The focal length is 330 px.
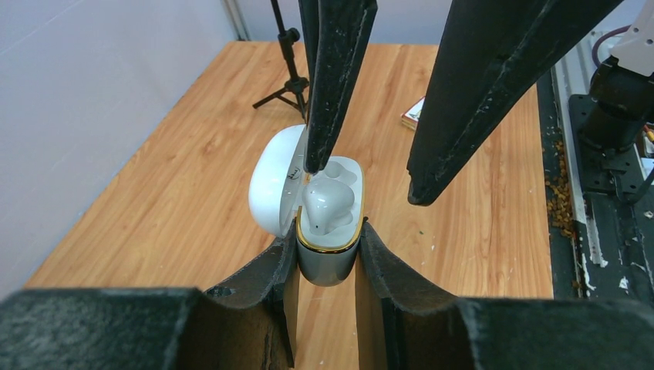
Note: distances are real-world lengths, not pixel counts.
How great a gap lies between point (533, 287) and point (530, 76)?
0.393 meters

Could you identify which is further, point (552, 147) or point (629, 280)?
point (552, 147)

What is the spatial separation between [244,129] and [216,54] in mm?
316

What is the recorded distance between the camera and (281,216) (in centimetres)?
10.5

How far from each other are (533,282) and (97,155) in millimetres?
690

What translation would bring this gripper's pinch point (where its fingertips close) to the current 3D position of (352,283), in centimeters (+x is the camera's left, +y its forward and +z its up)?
(-2.6, 27.0, -10.2)

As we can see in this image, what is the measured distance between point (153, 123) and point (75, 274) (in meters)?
0.321

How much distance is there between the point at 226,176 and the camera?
565 millimetres

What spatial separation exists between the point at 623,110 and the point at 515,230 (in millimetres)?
203

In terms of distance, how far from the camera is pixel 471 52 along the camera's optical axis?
0.236ft

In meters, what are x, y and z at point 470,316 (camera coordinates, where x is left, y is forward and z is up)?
(-0.016, 0.039, -0.015)

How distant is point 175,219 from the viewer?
20.65 inches

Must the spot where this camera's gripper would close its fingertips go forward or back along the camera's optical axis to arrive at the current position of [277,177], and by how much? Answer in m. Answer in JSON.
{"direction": "back", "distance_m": 0.042}

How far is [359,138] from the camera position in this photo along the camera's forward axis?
0.574 meters

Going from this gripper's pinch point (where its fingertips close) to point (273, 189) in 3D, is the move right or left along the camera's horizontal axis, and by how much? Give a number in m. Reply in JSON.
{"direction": "left", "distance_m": 0.017}

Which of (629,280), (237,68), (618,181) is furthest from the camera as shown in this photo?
(237,68)

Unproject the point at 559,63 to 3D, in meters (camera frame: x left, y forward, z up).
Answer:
(-0.423, 0.615, 0.233)

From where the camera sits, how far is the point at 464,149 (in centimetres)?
8.2

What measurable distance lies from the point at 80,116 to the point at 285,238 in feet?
1.937

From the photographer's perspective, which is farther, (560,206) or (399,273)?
(560,206)

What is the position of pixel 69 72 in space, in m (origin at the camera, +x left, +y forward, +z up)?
(0.411, 0.512, 0.180)

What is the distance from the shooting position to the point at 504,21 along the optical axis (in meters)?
0.066

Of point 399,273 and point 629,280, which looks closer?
point 399,273

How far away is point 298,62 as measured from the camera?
75.0 cm

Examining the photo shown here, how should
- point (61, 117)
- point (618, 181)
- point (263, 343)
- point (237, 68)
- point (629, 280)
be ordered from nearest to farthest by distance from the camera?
1. point (263, 343)
2. point (629, 280)
3. point (618, 181)
4. point (61, 117)
5. point (237, 68)

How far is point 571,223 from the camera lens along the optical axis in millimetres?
435

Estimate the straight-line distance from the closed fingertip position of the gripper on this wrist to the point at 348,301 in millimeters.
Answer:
285
